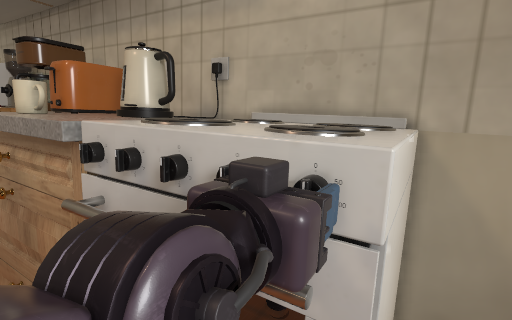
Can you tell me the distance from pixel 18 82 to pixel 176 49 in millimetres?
572

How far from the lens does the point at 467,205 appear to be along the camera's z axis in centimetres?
73.0

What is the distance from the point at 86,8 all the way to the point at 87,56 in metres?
0.24

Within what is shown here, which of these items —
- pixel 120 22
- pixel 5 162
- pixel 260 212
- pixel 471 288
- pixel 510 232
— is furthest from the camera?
pixel 120 22

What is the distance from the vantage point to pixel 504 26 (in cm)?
65.2

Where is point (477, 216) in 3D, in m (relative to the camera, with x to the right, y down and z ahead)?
(0.566, 0.144, 0.722)

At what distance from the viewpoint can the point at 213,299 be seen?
0.10 meters

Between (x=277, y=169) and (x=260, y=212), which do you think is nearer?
(x=260, y=212)

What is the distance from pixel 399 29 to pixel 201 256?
0.86 meters

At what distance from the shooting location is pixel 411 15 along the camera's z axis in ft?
2.44

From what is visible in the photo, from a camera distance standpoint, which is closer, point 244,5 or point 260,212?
point 260,212

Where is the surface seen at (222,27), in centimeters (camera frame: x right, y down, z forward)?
(-12.5, -49.6, 105.7)

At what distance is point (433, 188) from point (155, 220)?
32.94 inches

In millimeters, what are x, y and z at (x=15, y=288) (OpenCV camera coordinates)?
(-85, 45, 100)

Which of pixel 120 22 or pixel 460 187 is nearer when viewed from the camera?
pixel 460 187

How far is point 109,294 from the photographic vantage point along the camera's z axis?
8.8cm

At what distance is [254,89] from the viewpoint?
1017mm

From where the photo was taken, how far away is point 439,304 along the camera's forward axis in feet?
2.60

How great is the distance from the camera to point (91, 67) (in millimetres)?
1062

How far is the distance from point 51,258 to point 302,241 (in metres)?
0.12

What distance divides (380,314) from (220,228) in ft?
1.07

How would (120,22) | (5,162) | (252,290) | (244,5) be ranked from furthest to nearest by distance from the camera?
1. (120,22)
2. (244,5)
3. (5,162)
4. (252,290)

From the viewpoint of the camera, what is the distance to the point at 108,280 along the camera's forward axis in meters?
0.09
